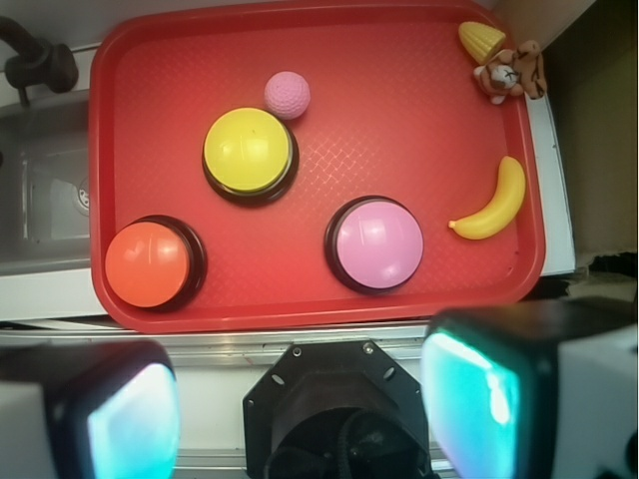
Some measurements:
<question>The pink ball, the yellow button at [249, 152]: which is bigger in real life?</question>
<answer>yellow button</answer>
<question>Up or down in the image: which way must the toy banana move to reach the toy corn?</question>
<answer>up</answer>
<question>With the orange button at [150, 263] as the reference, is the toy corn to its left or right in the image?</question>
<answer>right</answer>
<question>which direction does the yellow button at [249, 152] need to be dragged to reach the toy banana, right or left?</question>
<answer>right</answer>
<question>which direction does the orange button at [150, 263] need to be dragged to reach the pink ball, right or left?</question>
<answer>right</answer>
